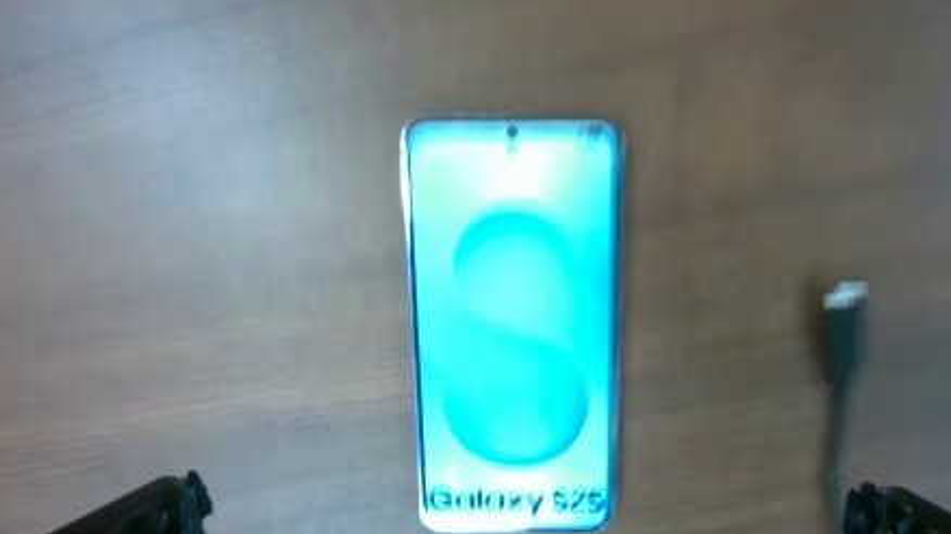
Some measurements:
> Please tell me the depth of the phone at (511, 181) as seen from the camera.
It's 0.226 m away.
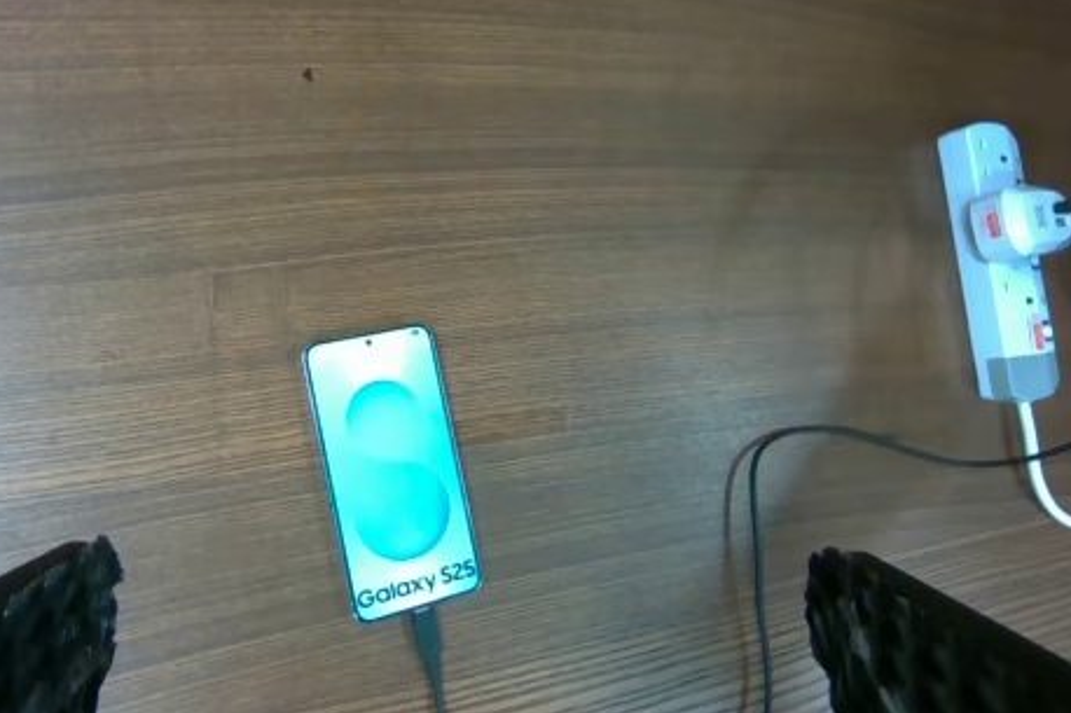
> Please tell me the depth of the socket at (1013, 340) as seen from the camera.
It's 0.540 m away.
